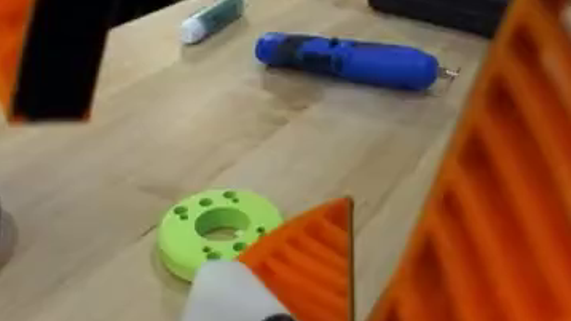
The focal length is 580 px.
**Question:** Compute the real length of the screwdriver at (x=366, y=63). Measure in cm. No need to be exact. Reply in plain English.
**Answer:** At full length, the screwdriver at (x=366, y=63) measures close to 23 cm.

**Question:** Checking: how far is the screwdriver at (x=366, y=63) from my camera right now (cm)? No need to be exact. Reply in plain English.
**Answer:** From where the picture was taken, the screwdriver at (x=366, y=63) is about 62 cm away.

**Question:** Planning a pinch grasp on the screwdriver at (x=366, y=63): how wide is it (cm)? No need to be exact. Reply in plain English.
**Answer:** From the image, the width of the screwdriver at (x=366, y=63) is estimated at 4 cm.

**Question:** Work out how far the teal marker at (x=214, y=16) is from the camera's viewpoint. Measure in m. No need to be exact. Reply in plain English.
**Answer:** The teal marker at (x=214, y=16) appears at a camera distance of 0.74 m.

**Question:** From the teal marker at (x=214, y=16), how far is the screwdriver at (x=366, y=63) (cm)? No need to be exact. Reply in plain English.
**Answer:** The segment joining the teal marker at (x=214, y=16) and the screwdriver at (x=366, y=63) has a length of 24 cm.

